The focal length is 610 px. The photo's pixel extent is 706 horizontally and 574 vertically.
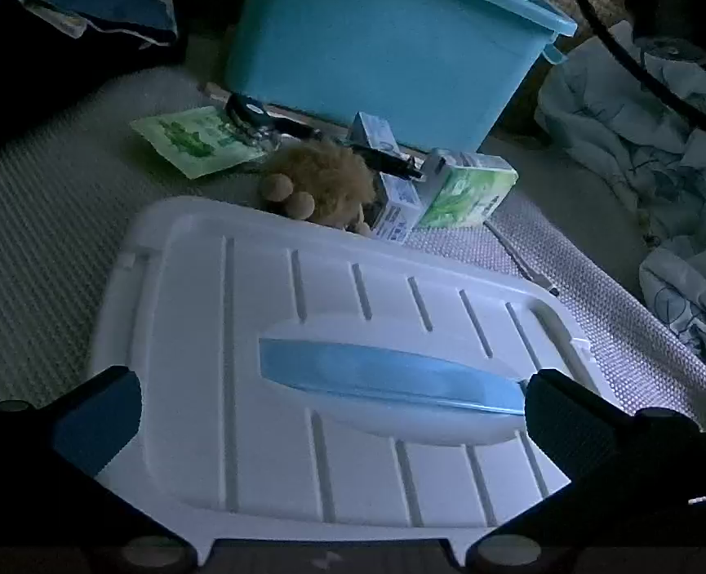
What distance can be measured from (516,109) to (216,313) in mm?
500

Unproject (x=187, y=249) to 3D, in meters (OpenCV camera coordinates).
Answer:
(-0.074, -0.016, 0.268)

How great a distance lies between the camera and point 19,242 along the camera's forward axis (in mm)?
242

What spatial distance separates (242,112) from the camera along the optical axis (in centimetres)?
39.7

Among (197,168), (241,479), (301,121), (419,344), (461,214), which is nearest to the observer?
(241,479)

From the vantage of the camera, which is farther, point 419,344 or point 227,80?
point 227,80

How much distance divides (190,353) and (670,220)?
0.464 metres

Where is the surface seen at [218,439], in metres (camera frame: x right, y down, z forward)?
(-0.045, 0.053, 0.201)

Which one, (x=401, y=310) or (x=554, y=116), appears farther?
(x=554, y=116)

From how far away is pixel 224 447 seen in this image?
0.199 metres

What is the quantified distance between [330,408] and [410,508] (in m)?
0.050

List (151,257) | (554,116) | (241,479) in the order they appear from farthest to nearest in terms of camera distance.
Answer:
(554,116), (151,257), (241,479)

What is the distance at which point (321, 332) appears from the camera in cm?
26.3

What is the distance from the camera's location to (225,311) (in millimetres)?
250

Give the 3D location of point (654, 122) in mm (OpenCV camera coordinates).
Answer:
(289, -149, 515)

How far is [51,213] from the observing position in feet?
0.871

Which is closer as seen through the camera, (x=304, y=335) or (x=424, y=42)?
(x=304, y=335)

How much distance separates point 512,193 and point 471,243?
0.120m

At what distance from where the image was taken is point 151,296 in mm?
233

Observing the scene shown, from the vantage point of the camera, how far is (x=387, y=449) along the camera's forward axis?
8.92 inches

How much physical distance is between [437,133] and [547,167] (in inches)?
6.56

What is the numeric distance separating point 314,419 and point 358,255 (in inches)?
4.41

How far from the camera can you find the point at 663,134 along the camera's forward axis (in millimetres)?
504
